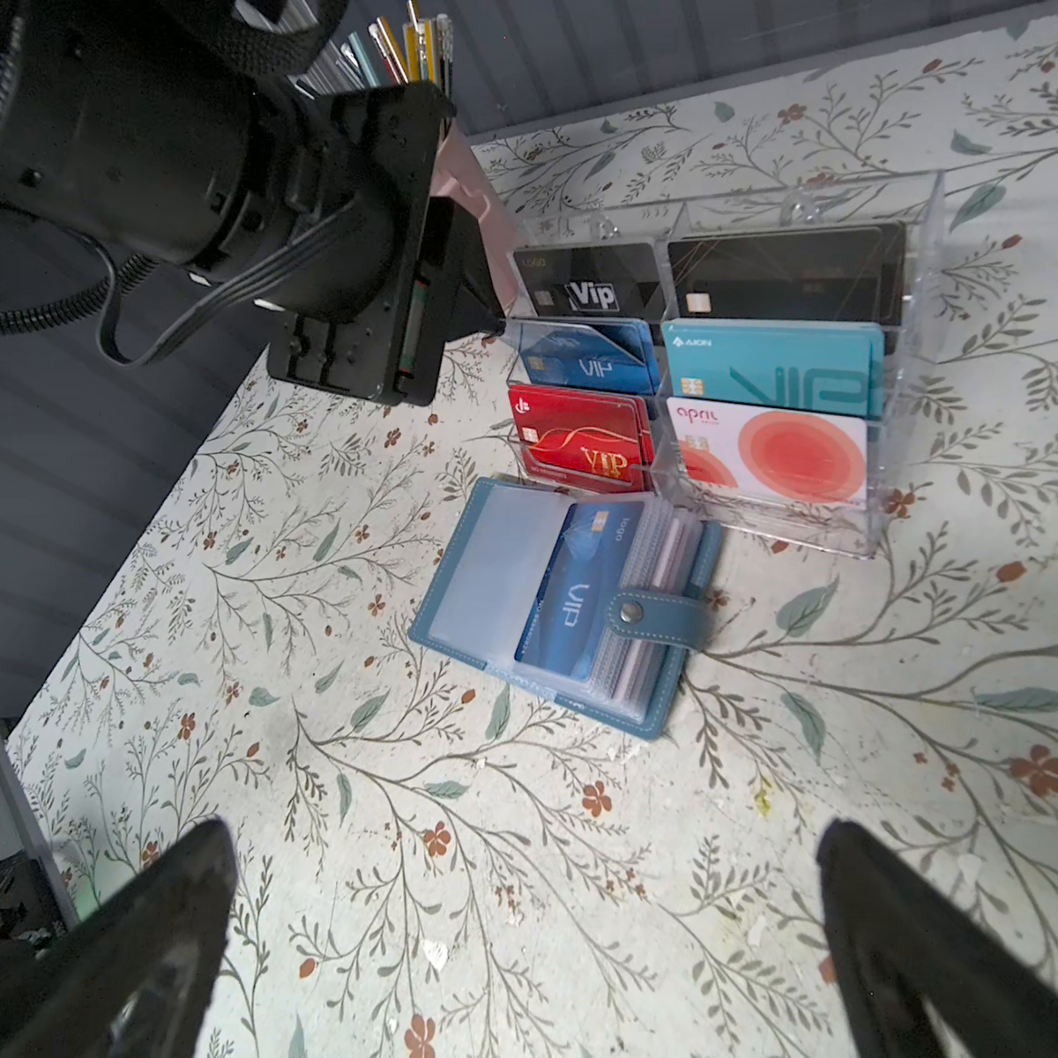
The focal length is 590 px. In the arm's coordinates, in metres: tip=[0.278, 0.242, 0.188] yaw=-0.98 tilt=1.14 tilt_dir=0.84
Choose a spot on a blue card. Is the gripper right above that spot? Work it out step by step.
Blue card: at (557, 605)
Going straight down, the gripper lands at: (745, 910)
Error right in the image ≈ -0.062 m
Error up in the image ≈ 0.123 m
Image right, in the arm's axes = (cos(yaw), sin(yaw)) = (cos(-0.98), sin(-0.98)) = (0.557, -0.830)
Image up, in the arm's axes = (-sin(yaw), cos(yaw)) = (0.830, 0.557)
Move = error right * image right + error up * image up = -0.062 * (0.557, -0.830) + 0.123 * (0.830, 0.557) = (0.068, 0.120) m
Goal = tip + move = (0.278, 0.242) + (0.068, 0.120) = (0.346, 0.362) m
Length of the move = sqrt(0.068^2 + 0.120^2) = 0.138 m
Lined up (within 0.02 m)? 0.138 >= 0.02, so no
